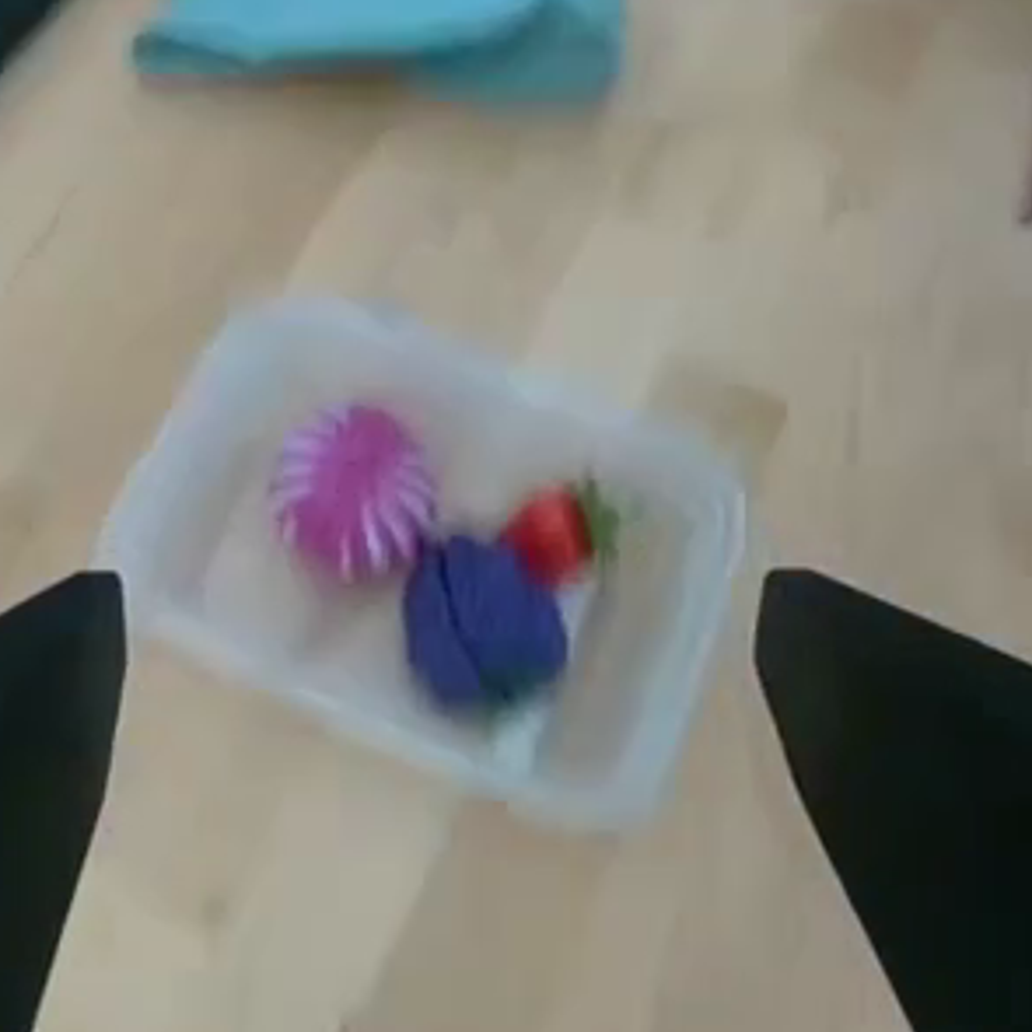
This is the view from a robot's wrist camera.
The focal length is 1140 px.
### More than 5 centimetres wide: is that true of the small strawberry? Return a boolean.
false

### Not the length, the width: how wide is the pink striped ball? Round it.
5 centimetres

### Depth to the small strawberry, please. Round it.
36 centimetres

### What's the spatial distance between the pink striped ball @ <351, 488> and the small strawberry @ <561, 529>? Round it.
7 centimetres

